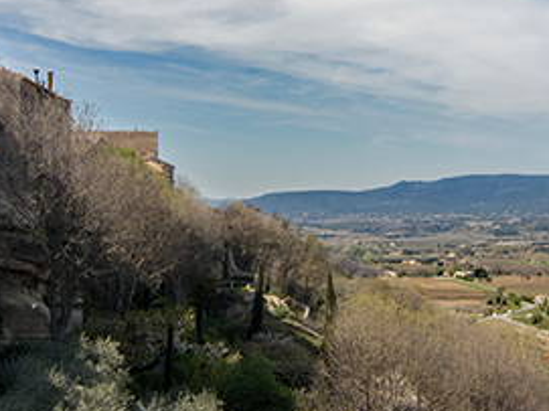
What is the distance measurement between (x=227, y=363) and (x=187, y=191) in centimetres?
2553

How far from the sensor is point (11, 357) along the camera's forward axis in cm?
2256

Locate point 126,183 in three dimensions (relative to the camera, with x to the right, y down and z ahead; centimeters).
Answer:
(-655, -105, 3121)

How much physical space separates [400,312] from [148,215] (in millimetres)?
16959

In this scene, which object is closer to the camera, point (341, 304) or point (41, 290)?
point (41, 290)

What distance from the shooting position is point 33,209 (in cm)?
2612

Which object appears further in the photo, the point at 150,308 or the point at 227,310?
the point at 227,310

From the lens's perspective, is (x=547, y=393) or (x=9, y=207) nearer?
(x=9, y=207)

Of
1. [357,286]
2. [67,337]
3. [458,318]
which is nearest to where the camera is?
[67,337]

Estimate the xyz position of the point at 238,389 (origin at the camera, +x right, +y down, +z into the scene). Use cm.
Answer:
(-134, 694, 2716)

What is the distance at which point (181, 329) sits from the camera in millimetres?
32631

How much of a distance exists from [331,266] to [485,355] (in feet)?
141

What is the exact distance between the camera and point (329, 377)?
33.9 m

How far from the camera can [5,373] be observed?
20.7m

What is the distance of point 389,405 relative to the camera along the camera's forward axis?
2921cm

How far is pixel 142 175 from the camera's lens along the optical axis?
119 ft

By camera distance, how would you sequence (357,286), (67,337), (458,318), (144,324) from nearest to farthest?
(67,337) < (144,324) < (458,318) < (357,286)

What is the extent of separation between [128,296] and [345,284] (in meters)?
31.2

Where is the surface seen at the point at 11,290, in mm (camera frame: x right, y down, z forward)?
(-9464, 3004, 25865)

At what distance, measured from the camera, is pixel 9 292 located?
2578 cm

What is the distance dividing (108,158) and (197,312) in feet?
43.1

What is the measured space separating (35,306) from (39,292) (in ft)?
2.06

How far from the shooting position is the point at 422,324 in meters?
38.2
